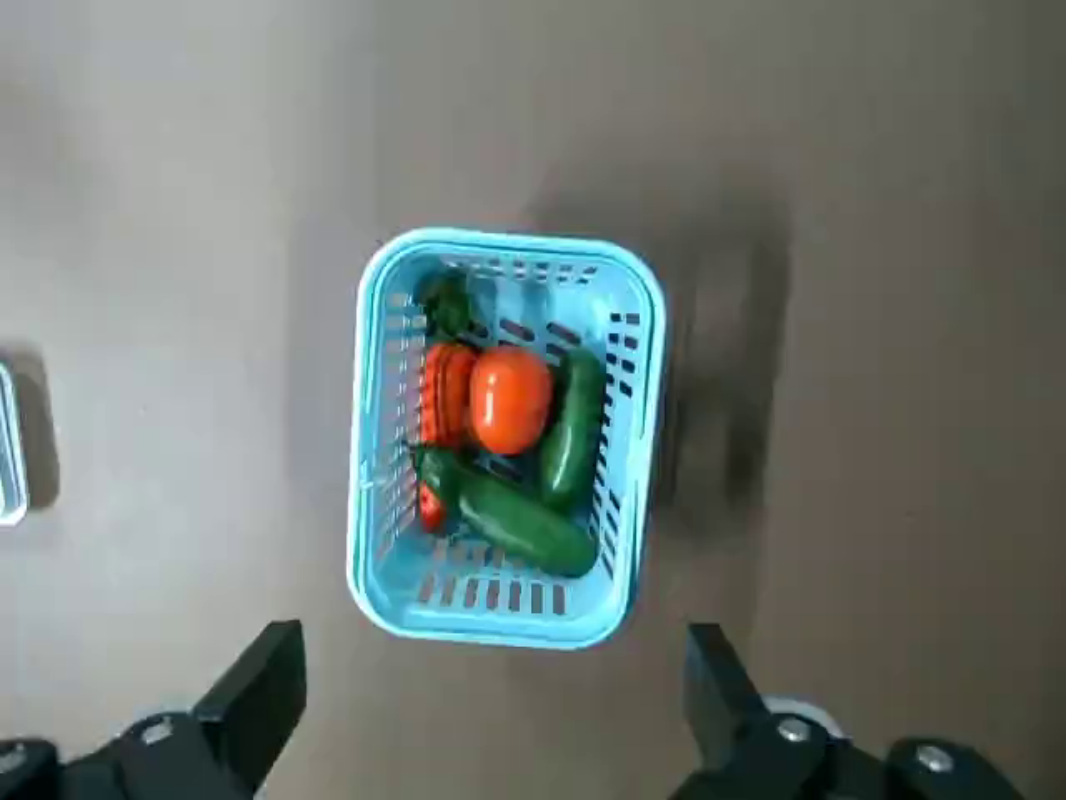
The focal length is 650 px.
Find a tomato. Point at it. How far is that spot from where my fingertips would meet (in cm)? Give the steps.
Where the fingertips would meet: at (499, 629), depth ≈ 15.6 cm
Tomato: at (508, 400), depth ≈ 50.2 cm
Forward = object depth − fingertip depth = 50.2 − 15.6 = 34.6 cm
Right of the fingertips ≈ -1.2 cm
Down from the fingertips ≈ -5.6 cm
Distance = √(forward² + right² + down²) = √(34.6² + (-1.2)² + (-5.6)²) = 35.1 cm
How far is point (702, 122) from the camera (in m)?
0.539
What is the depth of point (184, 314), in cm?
56.2
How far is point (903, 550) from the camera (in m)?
0.596
